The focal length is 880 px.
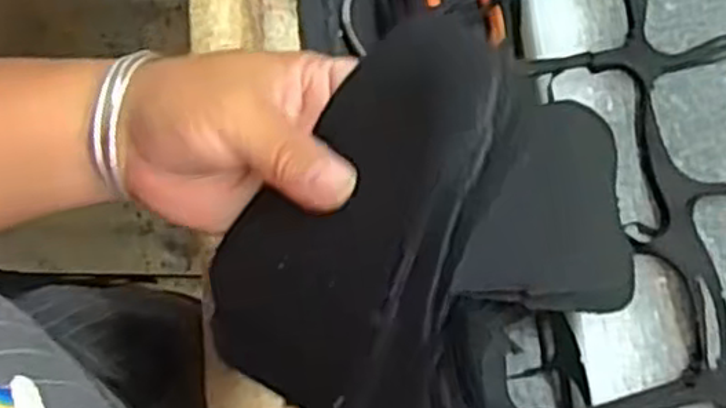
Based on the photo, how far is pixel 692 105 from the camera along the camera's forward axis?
53.0cm

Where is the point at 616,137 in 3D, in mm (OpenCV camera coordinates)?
(147, -39, 518)

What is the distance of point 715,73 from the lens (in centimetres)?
53.6

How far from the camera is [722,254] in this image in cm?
49.9

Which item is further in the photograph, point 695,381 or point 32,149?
point 695,381

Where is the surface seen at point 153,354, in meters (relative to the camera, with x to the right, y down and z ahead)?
(-0.145, 0.105, 0.604)

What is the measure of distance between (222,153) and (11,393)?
0.396 feet

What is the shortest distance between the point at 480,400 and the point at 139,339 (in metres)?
0.254

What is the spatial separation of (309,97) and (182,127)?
0.176ft

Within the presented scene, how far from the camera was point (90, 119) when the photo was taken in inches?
14.25

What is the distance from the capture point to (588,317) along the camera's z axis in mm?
486

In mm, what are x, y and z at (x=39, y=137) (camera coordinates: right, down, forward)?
(-134, -28, 360)

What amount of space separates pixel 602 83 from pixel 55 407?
1.221 feet

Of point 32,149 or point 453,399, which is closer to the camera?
point 32,149

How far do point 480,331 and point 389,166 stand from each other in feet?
0.697

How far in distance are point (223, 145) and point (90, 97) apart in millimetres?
67

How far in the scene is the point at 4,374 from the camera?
26.8cm

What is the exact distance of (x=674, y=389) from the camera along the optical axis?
46.5 cm

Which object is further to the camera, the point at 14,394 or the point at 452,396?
the point at 452,396

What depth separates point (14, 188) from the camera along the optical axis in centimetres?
36.8

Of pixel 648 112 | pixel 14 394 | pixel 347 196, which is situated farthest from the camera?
pixel 648 112

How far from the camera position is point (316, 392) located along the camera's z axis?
1.070ft

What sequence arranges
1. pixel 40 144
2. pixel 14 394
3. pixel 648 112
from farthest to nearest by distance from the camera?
pixel 648 112 > pixel 40 144 > pixel 14 394
